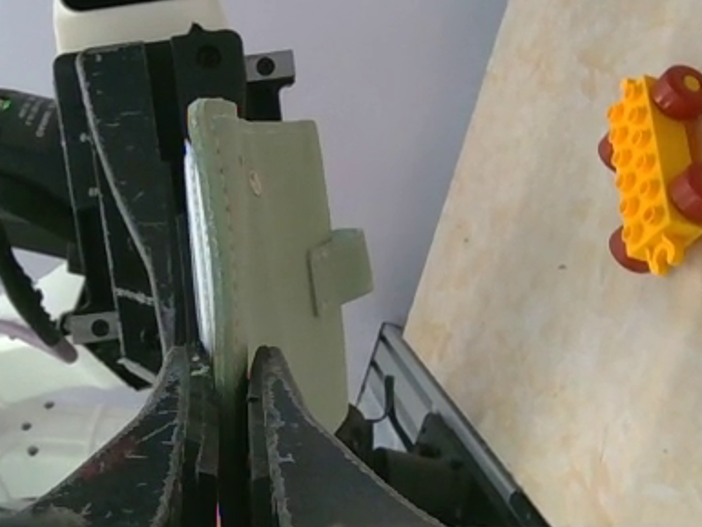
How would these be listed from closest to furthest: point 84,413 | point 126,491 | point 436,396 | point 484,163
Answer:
1. point 126,491
2. point 84,413
3. point 436,396
4. point 484,163

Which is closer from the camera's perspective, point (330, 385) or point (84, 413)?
point (330, 385)

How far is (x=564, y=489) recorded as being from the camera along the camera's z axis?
0.46 meters

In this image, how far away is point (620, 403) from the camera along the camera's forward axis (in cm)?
42.4

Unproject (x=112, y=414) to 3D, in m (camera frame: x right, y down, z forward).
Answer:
(-0.160, 0.101, 0.511)

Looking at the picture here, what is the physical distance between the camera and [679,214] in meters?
0.38

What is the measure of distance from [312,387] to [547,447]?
0.33 metres

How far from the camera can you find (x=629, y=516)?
396 millimetres

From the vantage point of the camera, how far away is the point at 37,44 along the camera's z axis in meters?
0.72

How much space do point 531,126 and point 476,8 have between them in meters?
0.22

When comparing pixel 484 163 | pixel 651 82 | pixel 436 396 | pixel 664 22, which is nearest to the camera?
pixel 651 82

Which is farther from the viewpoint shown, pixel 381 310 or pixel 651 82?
pixel 381 310

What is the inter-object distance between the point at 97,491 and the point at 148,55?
0.609 feet

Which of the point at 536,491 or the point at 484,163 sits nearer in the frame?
the point at 536,491

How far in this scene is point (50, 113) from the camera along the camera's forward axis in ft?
1.02

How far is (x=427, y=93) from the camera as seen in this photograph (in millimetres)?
799

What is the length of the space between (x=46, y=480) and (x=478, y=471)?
0.937 feet

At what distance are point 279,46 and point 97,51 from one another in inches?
21.72

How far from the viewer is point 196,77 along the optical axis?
0.23 meters

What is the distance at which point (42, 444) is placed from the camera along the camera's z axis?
492mm

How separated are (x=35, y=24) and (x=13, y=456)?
426 mm

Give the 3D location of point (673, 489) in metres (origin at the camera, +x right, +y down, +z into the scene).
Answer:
(0.143, 0.101, 0.372)

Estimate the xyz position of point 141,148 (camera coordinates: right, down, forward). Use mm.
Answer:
(-63, -34, 230)
